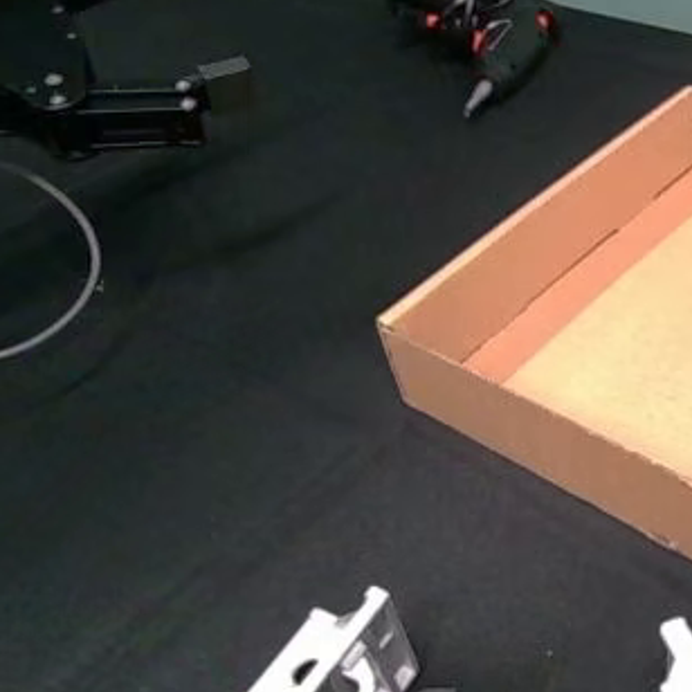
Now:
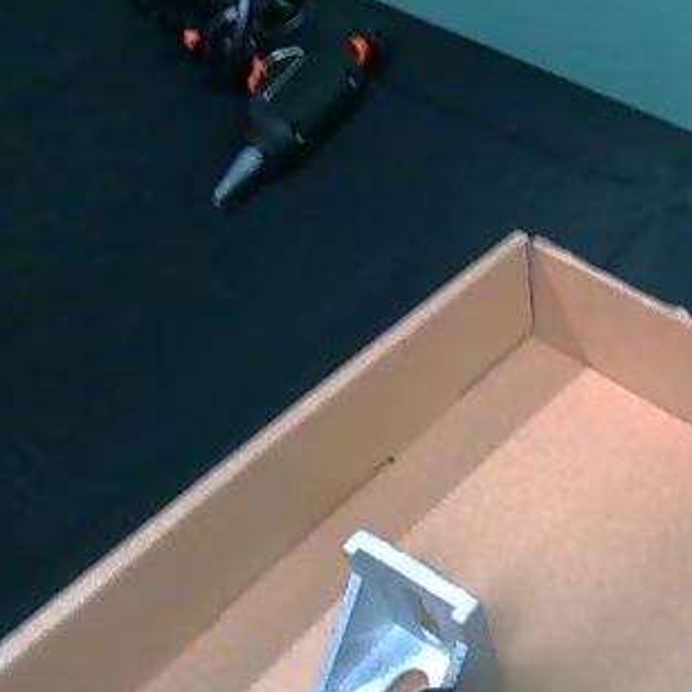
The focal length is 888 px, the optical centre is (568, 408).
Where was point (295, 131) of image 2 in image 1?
[513, 69]
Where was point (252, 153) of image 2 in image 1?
[485, 83]
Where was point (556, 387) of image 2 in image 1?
out of view
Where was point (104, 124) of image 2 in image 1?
[370, 86]
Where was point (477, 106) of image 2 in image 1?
[629, 54]
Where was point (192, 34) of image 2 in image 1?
[433, 17]
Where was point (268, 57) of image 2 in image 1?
[485, 28]
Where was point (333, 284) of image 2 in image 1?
[553, 154]
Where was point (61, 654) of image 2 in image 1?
[460, 290]
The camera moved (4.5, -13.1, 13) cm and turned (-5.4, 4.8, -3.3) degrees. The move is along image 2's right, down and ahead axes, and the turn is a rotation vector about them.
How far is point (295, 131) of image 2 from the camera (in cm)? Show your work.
Same point in image 1: (513, 69)
Lens distortion: small
Without the rotation = (513, 69) rotated by (5.4, -4.8, 3.3) degrees = (457, -39)
Shift in y = -39 − 131 = -170 px
Pixels from centre = -39 − 408 = -447 px
Depth = (focal length × move down − pixels from centre × move ahead) ÷ shift = (888 × (-13.1) − (-447) × 13) ÷ (-170) = (-11632.8 − (-5811)) ÷ (-170) = -5821.8 ÷ (-170) = 34.2 cm
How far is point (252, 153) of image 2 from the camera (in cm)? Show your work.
Same point in image 1: (485, 83)
Lens distortion: small
Without the rotation = (485, 83) rotated by (5.4, -4.8, 3.3) degrees = (427, -27)
Shift in y = -27 − 153 = -180 px
Pixels from centre = -27 − 408 = -435 px
Depth = (focal length × move down − pixels from centre × move ahead) ÷ shift = (888 × (-13.1) − (-435) × 13) ÷ (-180) = (-11632.8 − (-5655)) ÷ (-180) = -5977.8 ÷ (-180) = 33.2 cm
